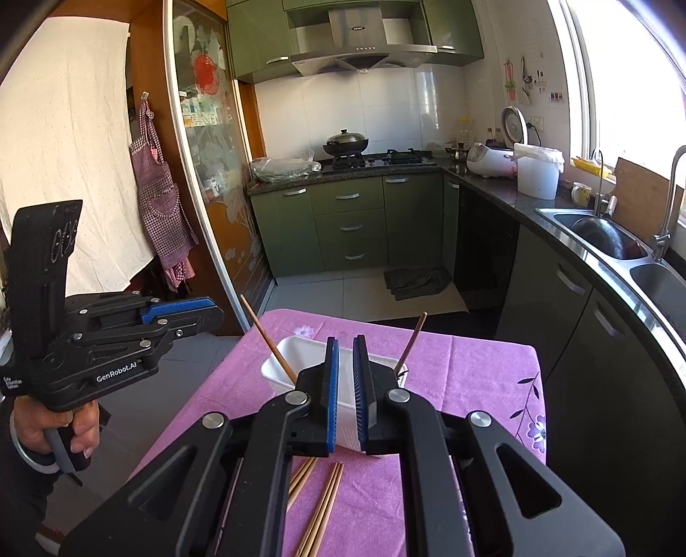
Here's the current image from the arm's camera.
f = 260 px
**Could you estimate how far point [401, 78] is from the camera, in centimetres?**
158.3 centimetres.

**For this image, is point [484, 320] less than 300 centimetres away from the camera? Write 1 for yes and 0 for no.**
1

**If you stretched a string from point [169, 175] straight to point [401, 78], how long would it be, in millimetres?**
1804 millimetres.

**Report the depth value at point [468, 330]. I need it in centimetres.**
135.0 centimetres.

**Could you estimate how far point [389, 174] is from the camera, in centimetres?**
152.9 centimetres.

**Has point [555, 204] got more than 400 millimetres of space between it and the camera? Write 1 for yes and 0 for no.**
1

